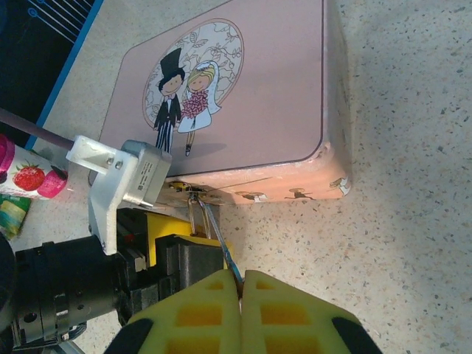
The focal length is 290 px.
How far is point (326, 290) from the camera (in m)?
0.22
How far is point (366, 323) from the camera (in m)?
0.20
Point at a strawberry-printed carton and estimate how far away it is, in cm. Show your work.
Location: (28, 176)
Opposite edges: (13, 194), (36, 154)
Size in pixels = sqrt((36 - 13)^2 + (194 - 154)^2) = 46 px
True size ≈ 6.9 cm
Distance from the camera = focal length * true size / size in pixels = 290 * 6.9 / 46 = 43.5 cm
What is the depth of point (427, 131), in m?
0.22
